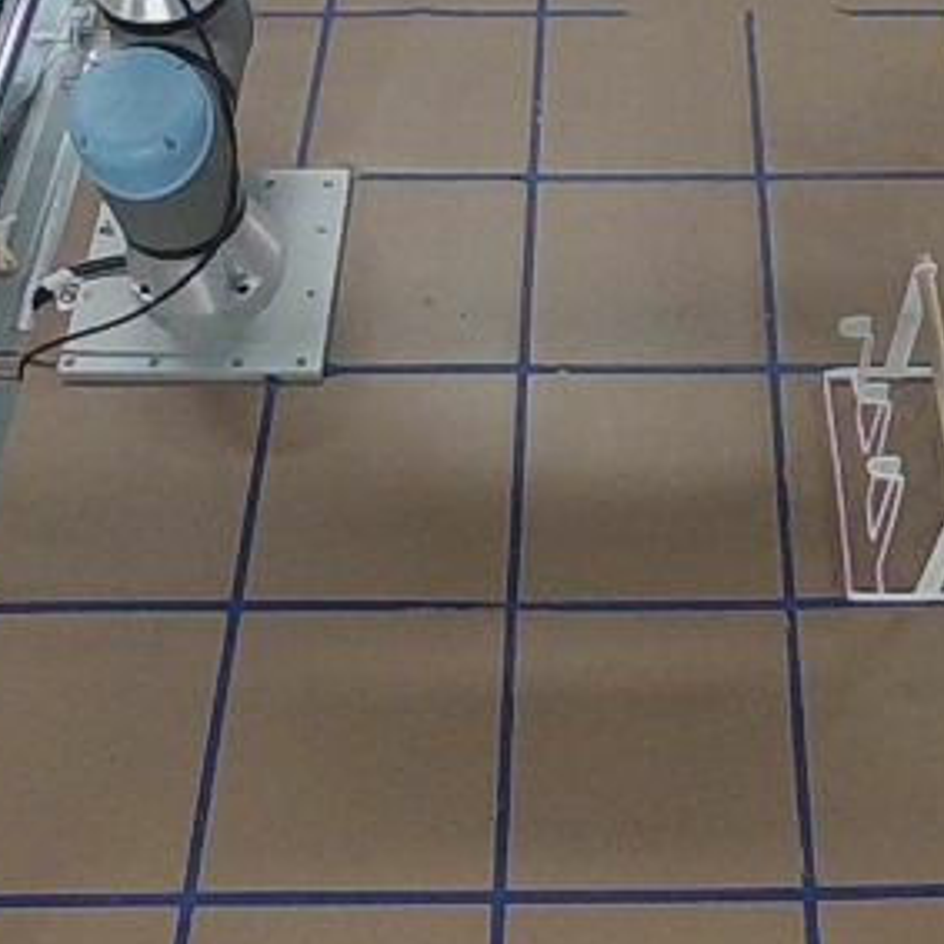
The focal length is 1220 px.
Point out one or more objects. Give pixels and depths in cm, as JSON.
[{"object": "white wire cup rack", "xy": [918, 492], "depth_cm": 111.0}]
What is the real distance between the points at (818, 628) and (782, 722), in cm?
8.9
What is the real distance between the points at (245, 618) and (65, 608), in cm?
15.6
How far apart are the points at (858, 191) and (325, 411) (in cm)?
59.4
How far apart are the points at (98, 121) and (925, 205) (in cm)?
79.2
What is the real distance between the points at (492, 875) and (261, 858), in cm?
18.2
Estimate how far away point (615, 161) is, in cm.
130.5
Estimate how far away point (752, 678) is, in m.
1.029
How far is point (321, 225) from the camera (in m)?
1.255
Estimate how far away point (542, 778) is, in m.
0.989
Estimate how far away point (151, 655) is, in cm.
103.9
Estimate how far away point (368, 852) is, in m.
0.962
